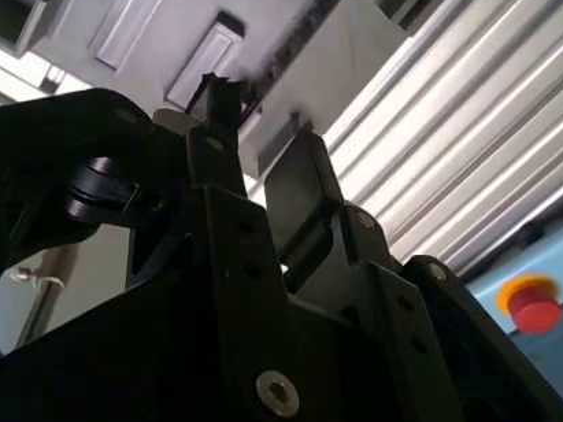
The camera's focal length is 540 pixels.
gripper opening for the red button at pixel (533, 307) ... 0.026 m
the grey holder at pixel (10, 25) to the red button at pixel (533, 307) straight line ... 0.336 m
